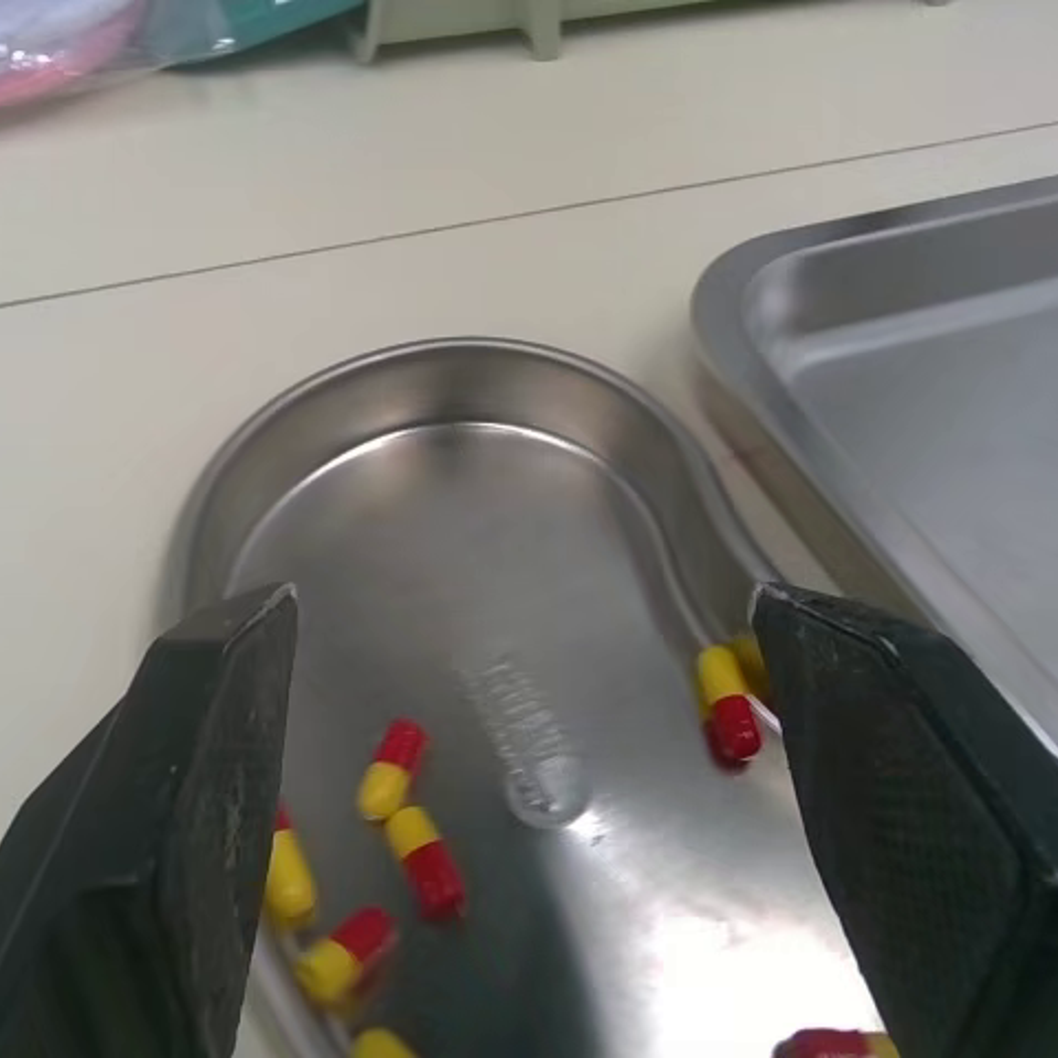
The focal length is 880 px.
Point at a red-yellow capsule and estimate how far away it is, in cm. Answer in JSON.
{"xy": [342, 959], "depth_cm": 13.3}
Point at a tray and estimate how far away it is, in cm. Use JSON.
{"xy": [512, 549], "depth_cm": 18.7}
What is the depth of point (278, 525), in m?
0.192
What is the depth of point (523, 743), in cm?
16.0
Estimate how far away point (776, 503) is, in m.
0.193
